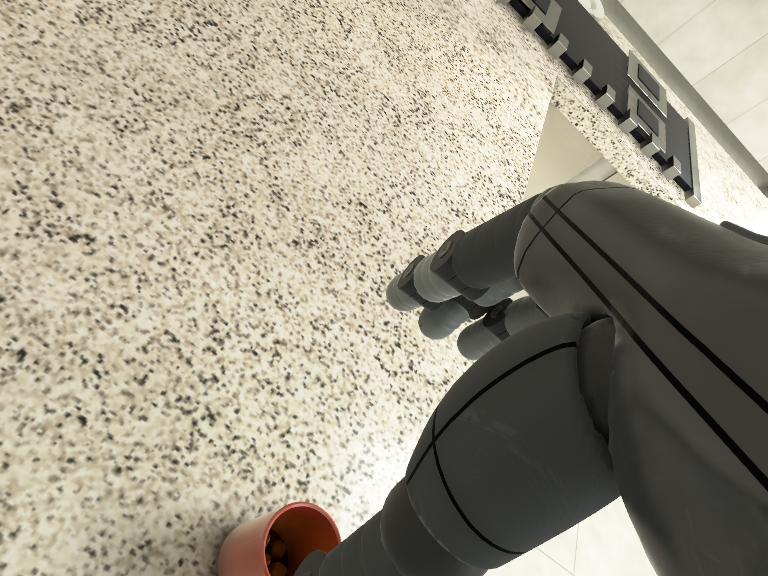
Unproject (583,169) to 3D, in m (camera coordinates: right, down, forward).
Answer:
(0.630, -0.374, 1.898)

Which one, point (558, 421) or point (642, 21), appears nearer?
point (558, 421)

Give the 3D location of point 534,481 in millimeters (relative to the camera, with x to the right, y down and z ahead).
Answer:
(19, 24, 76)

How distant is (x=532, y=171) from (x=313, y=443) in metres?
1.508

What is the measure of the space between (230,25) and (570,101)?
1.058 m

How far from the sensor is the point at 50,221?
1.982 feet

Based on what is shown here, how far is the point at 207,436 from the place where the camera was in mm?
605

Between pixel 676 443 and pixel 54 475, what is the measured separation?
56.6 cm

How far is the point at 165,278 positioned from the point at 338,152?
374 millimetres

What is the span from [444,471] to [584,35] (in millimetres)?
2008

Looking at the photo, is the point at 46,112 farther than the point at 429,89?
No

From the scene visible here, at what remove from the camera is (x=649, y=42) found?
93.21 inches

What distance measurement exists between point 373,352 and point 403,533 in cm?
70.0

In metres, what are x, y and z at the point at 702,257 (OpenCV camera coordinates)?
(0.038, -0.004, 0.071)

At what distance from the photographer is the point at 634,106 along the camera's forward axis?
5.854 feet

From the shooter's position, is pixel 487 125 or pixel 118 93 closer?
pixel 118 93

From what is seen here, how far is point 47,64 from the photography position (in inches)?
26.81

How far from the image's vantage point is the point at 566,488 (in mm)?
75

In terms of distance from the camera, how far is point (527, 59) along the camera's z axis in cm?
154.0

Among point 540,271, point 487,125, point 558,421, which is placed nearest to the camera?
point 558,421

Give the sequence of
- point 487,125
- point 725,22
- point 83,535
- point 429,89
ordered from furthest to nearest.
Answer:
point 725,22
point 487,125
point 429,89
point 83,535

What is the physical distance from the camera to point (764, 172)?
2.563 m

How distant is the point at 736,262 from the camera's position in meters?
0.067
